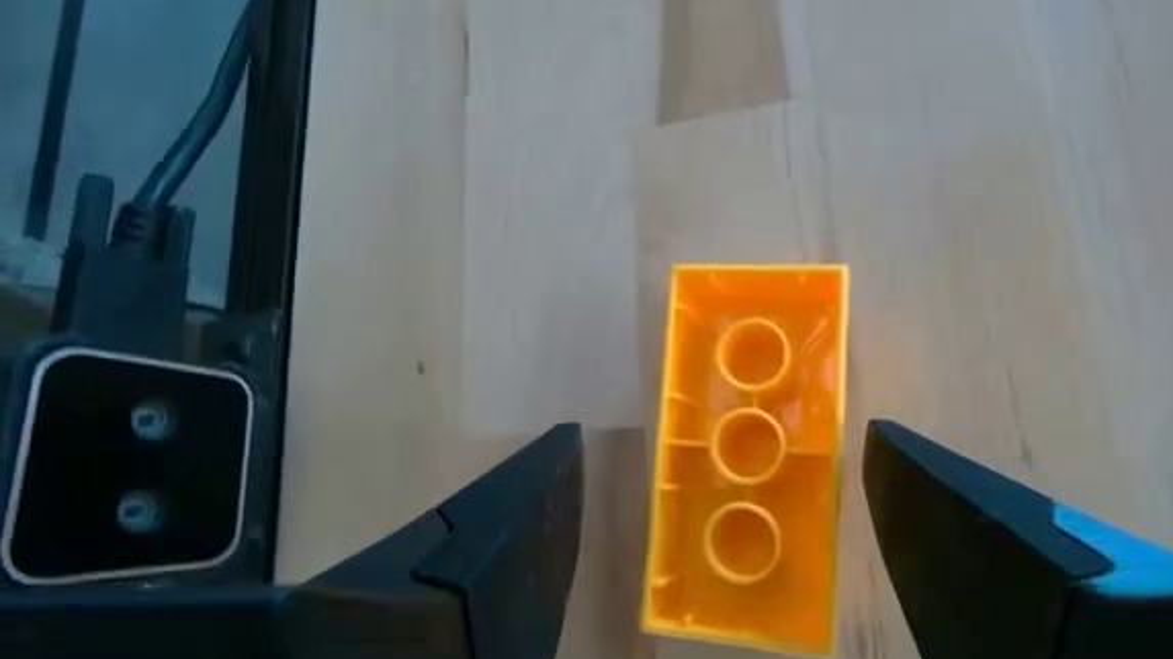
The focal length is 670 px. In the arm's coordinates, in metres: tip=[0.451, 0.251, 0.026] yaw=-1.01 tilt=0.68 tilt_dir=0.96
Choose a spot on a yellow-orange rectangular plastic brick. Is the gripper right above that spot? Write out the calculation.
Yellow-orange rectangular plastic brick: pixel (752, 393)
Spot straight below the gripper: (735, 451)
Error right in the picture ≈ 0.002 m
Error up in the picture ≈ 0.009 m
Picture right, in the arm's axes = (cos(yaw), sin(yaw)) = (cos(-1.01), sin(-1.01)) = (0.532, -0.847)
Picture up, in the arm's axes = (-sin(yaw), cos(yaw)) = (0.847, 0.532)
Move = error right × picture right + error up × picture up = 0.002 × (0.532, -0.847) + 0.009 × (0.847, 0.532) = (0.009, 0.003) m
New position = tip + move = (0.451, 0.251) + (0.009, 0.003) = (0.460, 0.254) m
Length of the move = √(0.009² + 0.003²) = 0.009 m
Lined up (within 0.02 m)? 0.009 < 0.02, so yes
